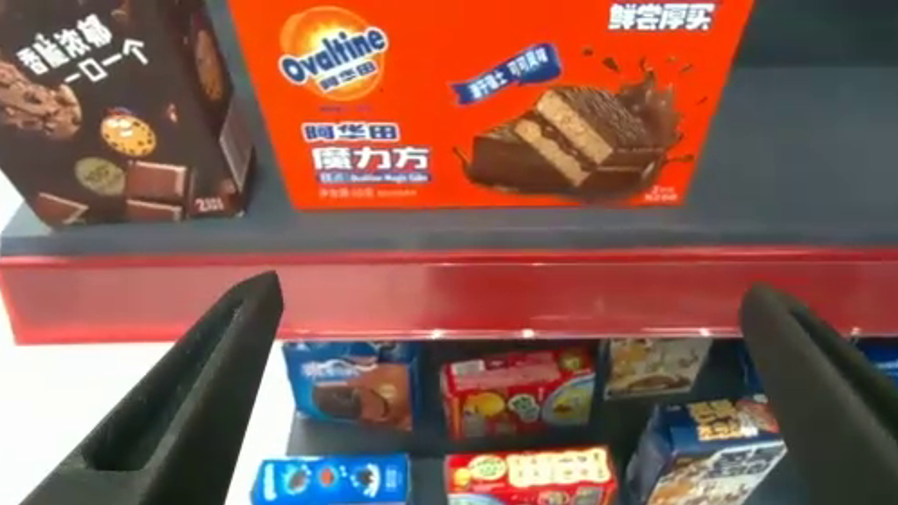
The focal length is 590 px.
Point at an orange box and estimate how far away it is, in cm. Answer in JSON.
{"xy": [453, 101], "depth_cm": 21.9}
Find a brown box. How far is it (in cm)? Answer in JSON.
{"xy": [85, 82], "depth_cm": 20.8}
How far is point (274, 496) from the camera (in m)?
0.502
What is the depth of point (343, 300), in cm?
25.5
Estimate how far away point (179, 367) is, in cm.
9.6
